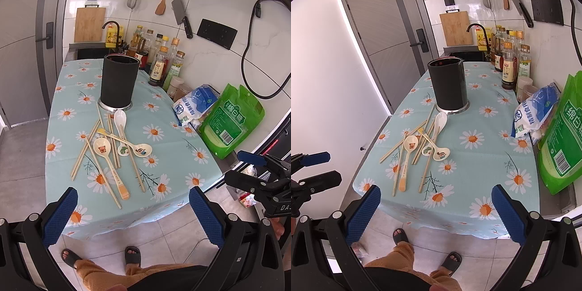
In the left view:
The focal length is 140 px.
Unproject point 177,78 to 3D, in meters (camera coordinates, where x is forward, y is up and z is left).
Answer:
(0.519, 0.280, -0.139)

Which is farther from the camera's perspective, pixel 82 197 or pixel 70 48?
pixel 70 48

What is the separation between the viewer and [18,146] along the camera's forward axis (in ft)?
3.47

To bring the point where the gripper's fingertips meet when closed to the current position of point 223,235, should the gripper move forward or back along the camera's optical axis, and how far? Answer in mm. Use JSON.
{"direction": "back", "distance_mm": 73}

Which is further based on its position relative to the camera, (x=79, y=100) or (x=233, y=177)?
(x=79, y=100)

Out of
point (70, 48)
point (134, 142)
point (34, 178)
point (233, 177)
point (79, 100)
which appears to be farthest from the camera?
point (34, 178)

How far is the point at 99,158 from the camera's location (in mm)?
306

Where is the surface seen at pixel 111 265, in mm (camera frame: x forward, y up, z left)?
(726, -906, 235)

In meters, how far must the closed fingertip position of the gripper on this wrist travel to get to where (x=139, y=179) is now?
0.17

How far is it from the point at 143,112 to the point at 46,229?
1.428 ft

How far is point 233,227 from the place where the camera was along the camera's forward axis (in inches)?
2.21

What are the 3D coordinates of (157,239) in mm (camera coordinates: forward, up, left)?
(951, -771, -114)

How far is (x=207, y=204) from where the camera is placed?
3.10 inches

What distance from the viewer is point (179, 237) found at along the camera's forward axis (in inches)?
39.14

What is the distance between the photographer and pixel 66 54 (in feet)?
3.05

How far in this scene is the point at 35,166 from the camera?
1.02 meters

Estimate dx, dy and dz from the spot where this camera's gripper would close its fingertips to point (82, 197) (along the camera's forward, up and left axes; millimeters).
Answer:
(110, -63, 113)

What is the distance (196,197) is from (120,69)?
0.34 meters

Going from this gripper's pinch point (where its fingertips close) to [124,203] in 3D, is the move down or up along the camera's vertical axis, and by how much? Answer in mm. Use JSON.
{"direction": "down", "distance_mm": 77}

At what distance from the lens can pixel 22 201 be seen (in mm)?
780

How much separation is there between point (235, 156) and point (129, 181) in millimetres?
348

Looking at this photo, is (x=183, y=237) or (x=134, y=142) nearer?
(x=134, y=142)

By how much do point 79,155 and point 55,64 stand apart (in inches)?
49.87

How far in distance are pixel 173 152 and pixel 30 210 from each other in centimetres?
123.3

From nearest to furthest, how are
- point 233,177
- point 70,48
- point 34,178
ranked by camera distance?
1. point 233,177
2. point 70,48
3. point 34,178

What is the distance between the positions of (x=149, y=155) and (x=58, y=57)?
1.32 m

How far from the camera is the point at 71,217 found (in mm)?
207
